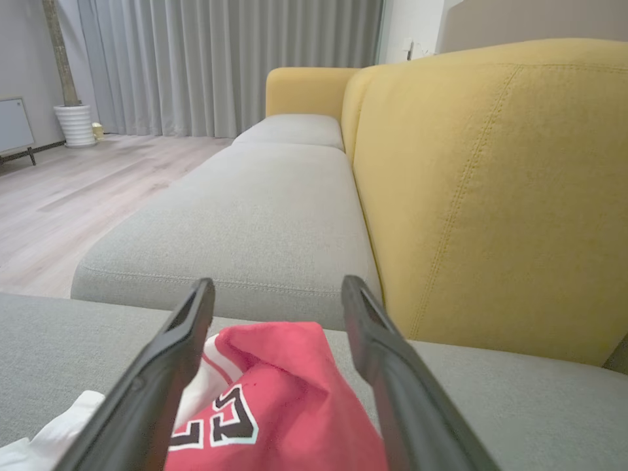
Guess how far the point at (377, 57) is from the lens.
Approximately 10.5 feet.
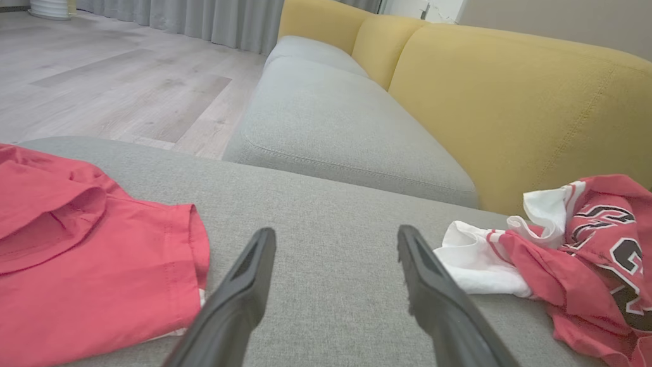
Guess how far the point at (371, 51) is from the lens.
Approximately 6.6 feet.
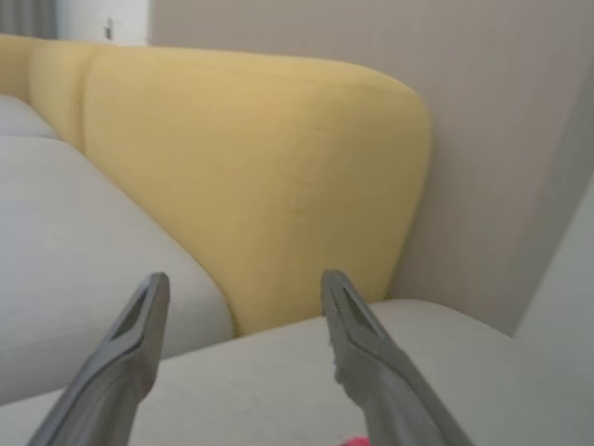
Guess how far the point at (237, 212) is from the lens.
Approximately 2.0 feet.
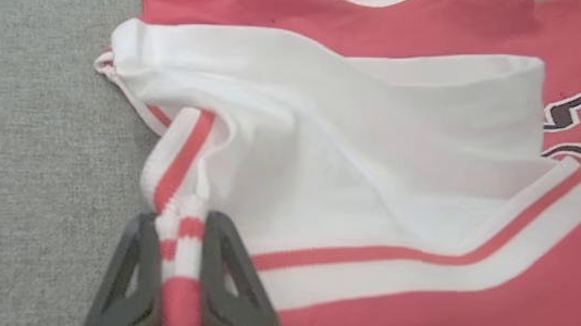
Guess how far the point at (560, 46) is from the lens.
Approximately 1.0 feet.
